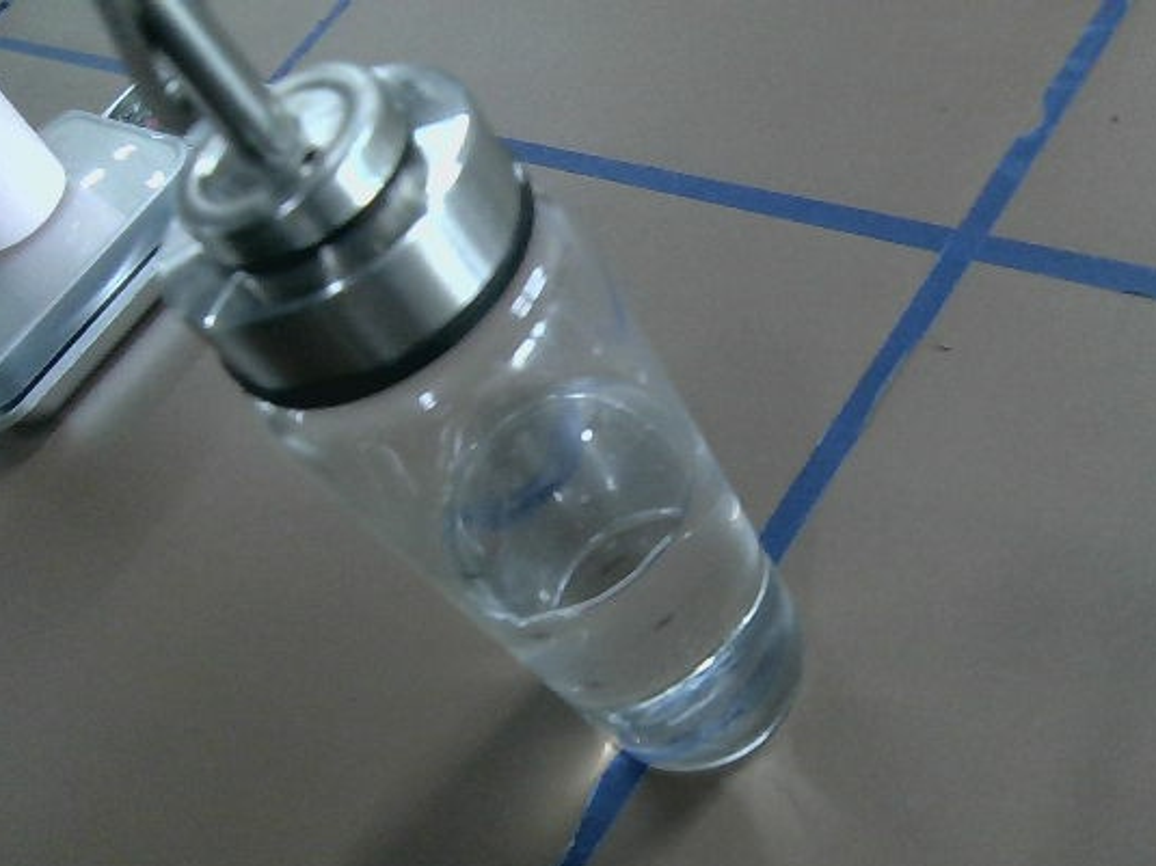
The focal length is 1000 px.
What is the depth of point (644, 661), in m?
0.204
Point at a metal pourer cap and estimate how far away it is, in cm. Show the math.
Location: (351, 232)
Edges: (180, 211), (497, 142)
Size in pixels = sqrt((497 - 180)^2 + (211 - 142)^2) = 324 px
Actual size ≈ 4.4 cm
Depth = focal length * actual size / size in pixels = 1000 * 4.4 / 324 = 13.6 cm
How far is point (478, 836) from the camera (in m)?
0.264
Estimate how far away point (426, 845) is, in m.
0.268
